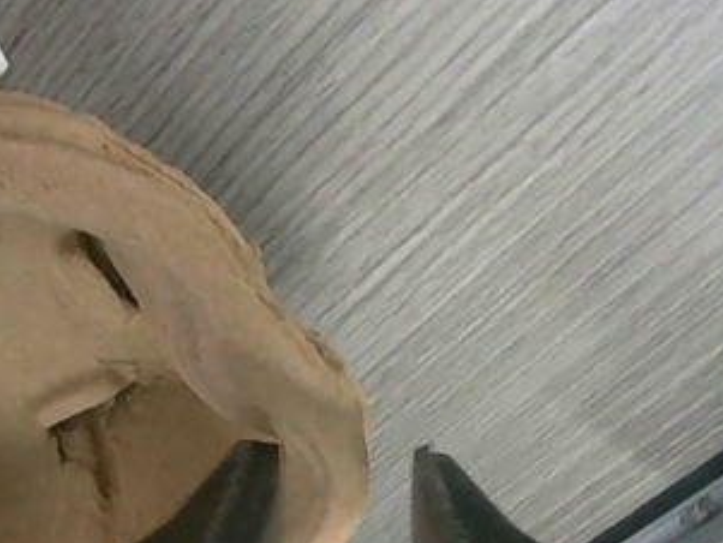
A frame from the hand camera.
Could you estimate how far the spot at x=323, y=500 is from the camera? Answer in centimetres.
Around 15.1 centimetres.

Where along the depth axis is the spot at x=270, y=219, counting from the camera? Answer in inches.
About 7.1 inches.

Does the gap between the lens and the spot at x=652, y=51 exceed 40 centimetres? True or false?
false

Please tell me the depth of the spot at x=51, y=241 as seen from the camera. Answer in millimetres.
157 millimetres.

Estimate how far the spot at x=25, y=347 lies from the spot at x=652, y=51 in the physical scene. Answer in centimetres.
roughly 12.5 centimetres

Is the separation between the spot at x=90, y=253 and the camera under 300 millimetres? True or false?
true

